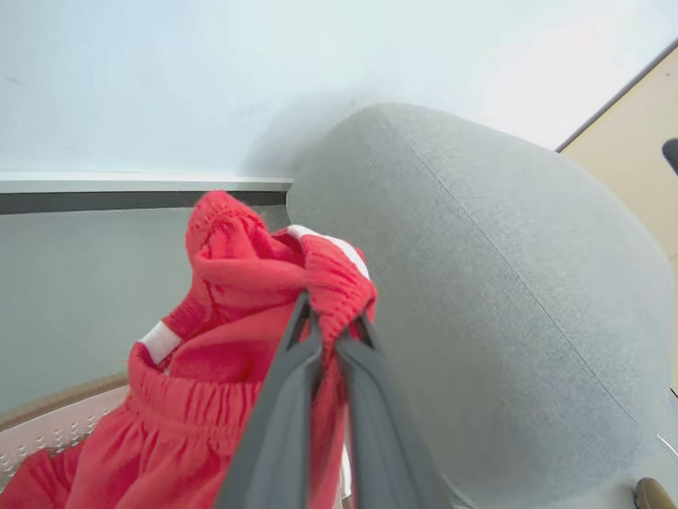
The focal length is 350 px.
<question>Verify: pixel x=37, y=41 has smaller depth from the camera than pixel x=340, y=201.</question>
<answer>Yep</answer>
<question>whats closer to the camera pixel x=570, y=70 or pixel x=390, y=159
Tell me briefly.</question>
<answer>Pixel x=390, y=159, by the look of it.</answer>
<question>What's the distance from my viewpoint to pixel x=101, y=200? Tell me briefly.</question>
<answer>51.0 centimeters or so.</answer>
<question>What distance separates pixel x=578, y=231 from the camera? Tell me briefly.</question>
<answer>Looks like 47.0 centimeters.</answer>
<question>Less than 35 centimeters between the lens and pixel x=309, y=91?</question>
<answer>Nope</answer>
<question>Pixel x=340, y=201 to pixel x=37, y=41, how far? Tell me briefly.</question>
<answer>37.7 centimeters or so.</answer>
